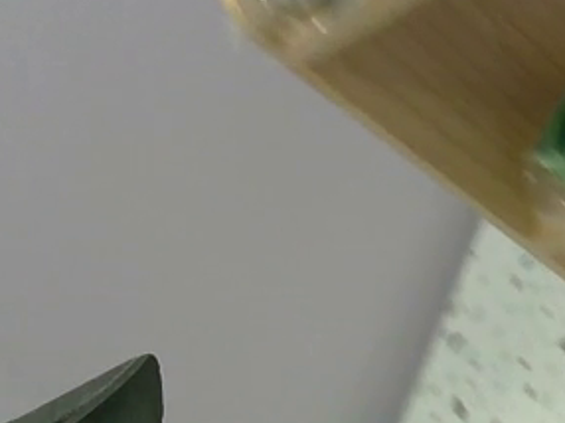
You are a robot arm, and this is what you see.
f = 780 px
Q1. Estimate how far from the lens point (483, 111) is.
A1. 20.2 in

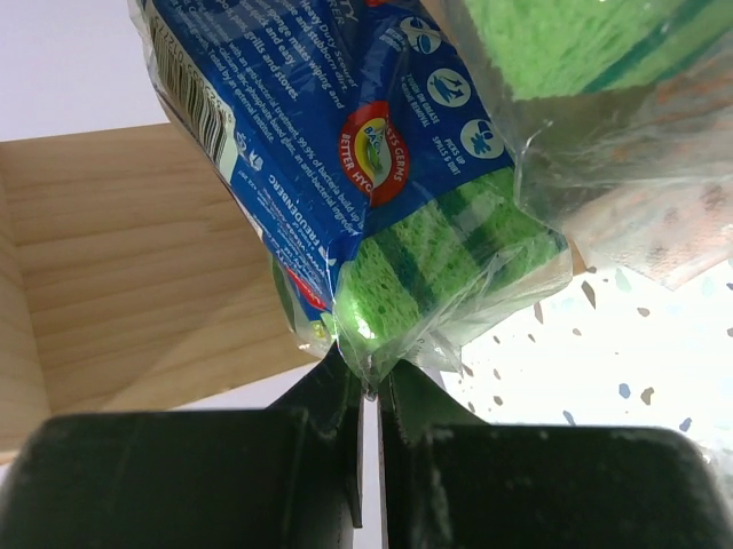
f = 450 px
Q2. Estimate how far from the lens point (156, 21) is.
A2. 4.1 in

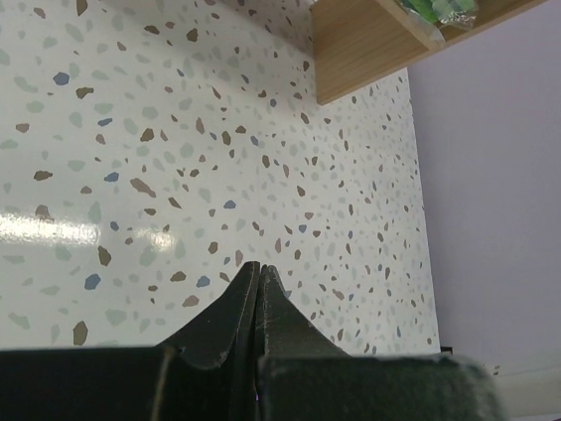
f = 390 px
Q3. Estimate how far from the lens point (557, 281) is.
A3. 28.1 in

